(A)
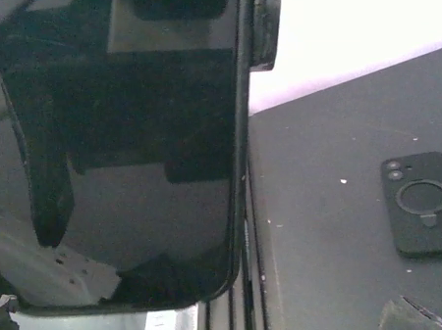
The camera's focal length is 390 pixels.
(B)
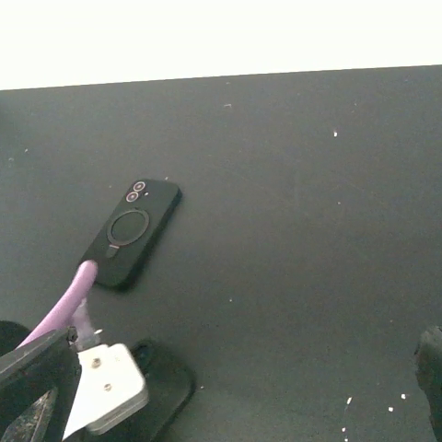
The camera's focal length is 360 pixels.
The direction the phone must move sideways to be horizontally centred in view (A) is left.
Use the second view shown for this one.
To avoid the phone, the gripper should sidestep right.
